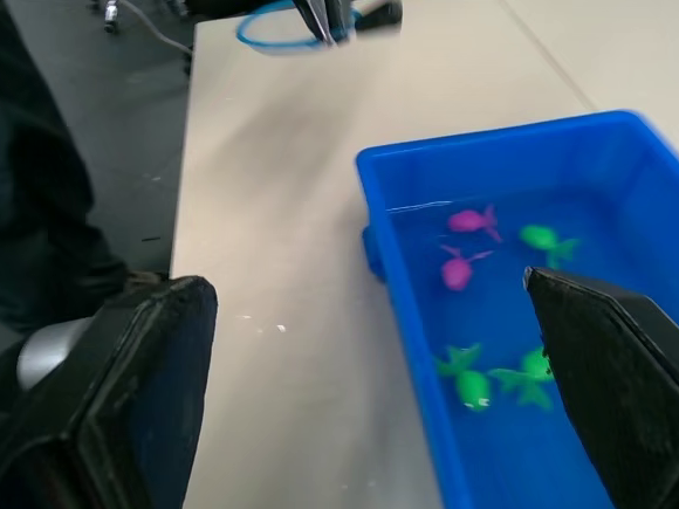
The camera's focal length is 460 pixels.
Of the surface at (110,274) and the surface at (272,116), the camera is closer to the surface at (272,116).
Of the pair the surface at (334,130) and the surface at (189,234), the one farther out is the surface at (334,130).
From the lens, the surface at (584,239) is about 320 mm away.
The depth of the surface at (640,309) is 67 mm.
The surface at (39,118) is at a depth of 764 mm.
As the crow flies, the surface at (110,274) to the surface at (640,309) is 1027 mm.
